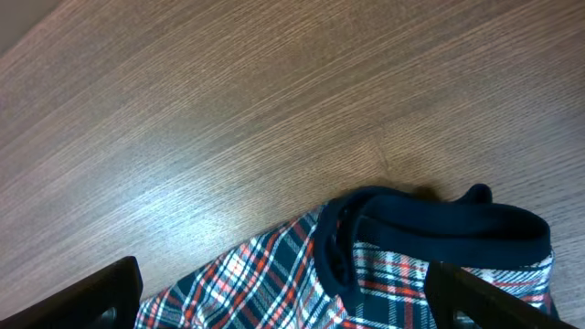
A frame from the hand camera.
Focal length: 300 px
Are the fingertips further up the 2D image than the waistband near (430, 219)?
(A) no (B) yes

A

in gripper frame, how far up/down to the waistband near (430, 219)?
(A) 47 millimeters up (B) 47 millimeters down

B

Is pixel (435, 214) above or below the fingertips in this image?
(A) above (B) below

A

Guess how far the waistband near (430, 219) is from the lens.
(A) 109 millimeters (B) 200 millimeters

B

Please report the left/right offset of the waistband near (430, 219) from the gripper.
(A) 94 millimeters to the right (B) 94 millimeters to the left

A

